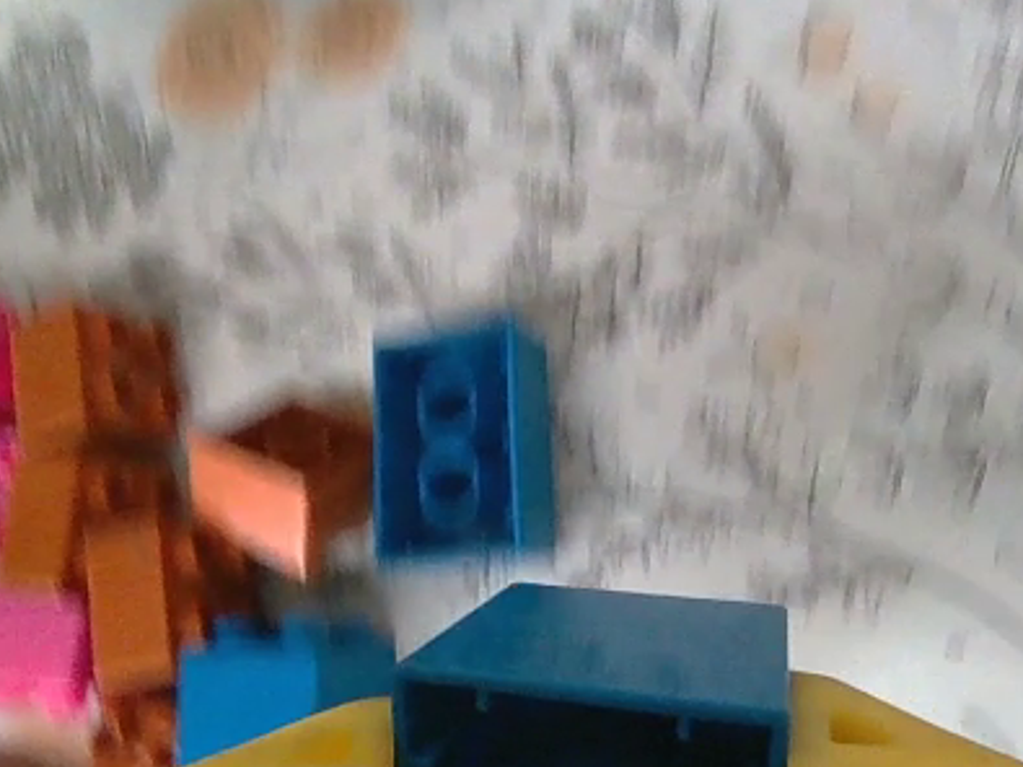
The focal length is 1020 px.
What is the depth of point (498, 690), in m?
0.079
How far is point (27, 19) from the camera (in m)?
0.303
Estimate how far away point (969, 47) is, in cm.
20.6
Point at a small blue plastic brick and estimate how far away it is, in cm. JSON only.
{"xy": [591, 742], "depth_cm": 8.4}
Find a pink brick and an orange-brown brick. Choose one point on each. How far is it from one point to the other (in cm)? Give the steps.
Pink brick: pixel (22, 638), depth: about 21.5 cm
Orange-brown brick: pixel (97, 379), depth: about 23.0 cm
Difference in the image plane: about 5.6 cm
Depth difference = 23.0 - 21.5 = 1.5 cm
Straight-line distance = sqrt(difference in the image plane^2 + depth difference^2) = sqrt(5.6^2 + 1.5^2) = 5.8 cm
